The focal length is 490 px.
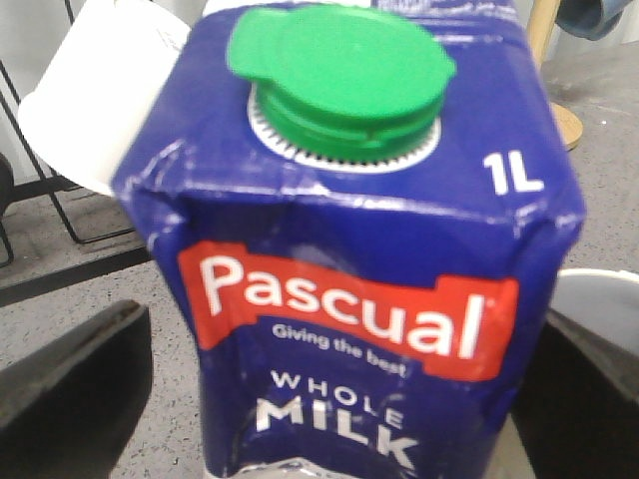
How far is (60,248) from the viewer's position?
0.354 meters

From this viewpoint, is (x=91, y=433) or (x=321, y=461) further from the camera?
(x=321, y=461)

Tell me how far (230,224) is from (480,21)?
6.5 centimetres

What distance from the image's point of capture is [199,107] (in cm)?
8.1

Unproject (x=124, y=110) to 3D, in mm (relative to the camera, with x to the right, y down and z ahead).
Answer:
(-105, -57, 263)

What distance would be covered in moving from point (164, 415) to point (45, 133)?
16.5 centimetres

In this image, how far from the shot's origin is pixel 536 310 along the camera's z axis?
75 mm

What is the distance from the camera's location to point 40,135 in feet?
0.892

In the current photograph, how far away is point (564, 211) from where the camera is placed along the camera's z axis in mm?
68

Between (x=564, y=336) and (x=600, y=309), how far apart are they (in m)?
0.137

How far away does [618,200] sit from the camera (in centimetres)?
40.6

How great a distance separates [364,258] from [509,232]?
0.020 m

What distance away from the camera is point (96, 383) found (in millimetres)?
79

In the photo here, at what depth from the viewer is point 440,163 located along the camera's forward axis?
72mm

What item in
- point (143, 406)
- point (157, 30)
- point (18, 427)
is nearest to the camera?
point (18, 427)

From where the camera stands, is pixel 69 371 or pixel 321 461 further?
pixel 321 461

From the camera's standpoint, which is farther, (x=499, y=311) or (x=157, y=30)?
(x=157, y=30)

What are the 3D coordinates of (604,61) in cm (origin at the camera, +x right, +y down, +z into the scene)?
(38.5, -21.1, 66.8)

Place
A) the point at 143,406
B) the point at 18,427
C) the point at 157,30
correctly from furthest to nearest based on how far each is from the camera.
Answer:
the point at 157,30
the point at 143,406
the point at 18,427

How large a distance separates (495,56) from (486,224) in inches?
1.55

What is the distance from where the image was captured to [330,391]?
3.76 inches

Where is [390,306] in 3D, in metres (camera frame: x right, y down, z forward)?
(0.011, 0.014, 0.077)

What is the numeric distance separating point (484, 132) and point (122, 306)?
7.1 centimetres
